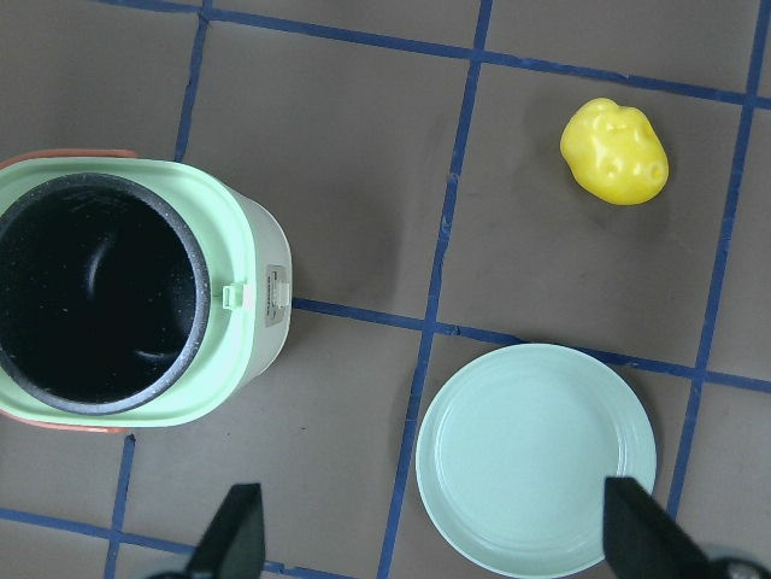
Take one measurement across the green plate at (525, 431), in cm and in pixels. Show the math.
Real size ≈ 20.2 cm
Edges: (464, 555), (599, 363)
Apparent size = √((599 - 464)² + (555 - 363)²) = 235 px
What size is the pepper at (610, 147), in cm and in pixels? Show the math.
Real size ≈ 9.2 cm
Edges: (587, 102), (640, 202)
Apparent size = √((640 - 587)² + (202 - 102)²) = 113 px
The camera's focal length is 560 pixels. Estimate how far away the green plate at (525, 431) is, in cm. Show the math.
Distance = focal length · real size / apparent size = 560 · 20.2 / 235 = 48.1 cm
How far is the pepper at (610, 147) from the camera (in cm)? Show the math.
Distance = focal length · real size / apparent size = 560 · 9.2 / 113 = 45.6 cm
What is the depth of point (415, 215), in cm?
49.4
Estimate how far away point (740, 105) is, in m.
0.480
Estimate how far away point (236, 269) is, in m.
0.335
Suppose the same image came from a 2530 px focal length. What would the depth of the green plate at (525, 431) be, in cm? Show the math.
Distance = focal length · real size / apparent size = 2530 · 20.2 / 235 = 217.5 cm
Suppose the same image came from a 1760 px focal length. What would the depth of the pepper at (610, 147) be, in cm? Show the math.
Distance = focal length · real size / apparent size = 1760 · 9.2 / 113 = 143.3 cm
